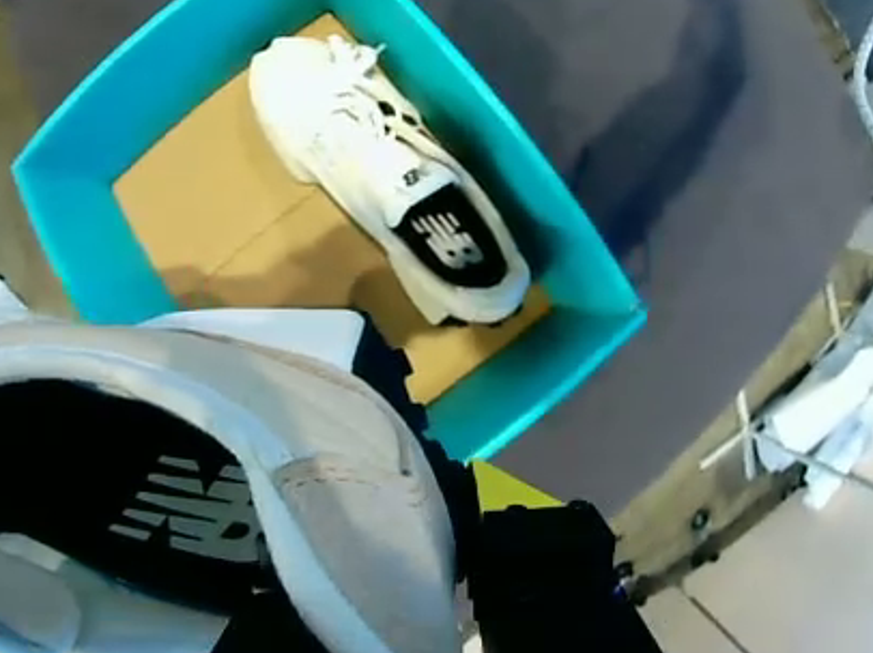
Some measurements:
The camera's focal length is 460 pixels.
[INFO] the white shoe at pixel (342, 127) width estimate: 3.0 inches
[INFO] estimated 3D distance, the black insole at pixel (444, 228) to the white shoe at pixel (342, 127): 4.4 inches
[INFO] farther of the white shoe at pixel (342, 127) and the black insole at pixel (444, 228): the black insole
